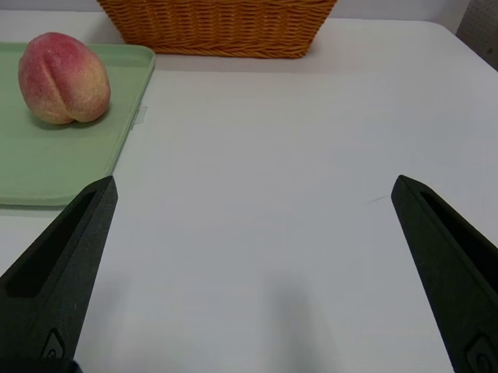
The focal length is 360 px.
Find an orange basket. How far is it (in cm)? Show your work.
Pixel: (230, 28)
Edge pixels: (117, 29), (318, 29)
Size in pixels = 318 - 117 = 201 px
Actual size: about 23.5 cm
Depth = focal length * actual size / size in pixels = 360 * 23.5 / 201 = 42.1 cm
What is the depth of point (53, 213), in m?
0.25
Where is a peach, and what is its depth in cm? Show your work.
Pixel: (64, 82)
Edge pixels: (18, 78), (107, 78)
Size in pixels = 107 - 18 = 89 px
Actual size: about 6.9 cm
Depth = focal length * actual size / size in pixels = 360 * 6.9 / 89 = 27.9 cm
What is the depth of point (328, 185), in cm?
27.8
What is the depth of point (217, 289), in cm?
21.1
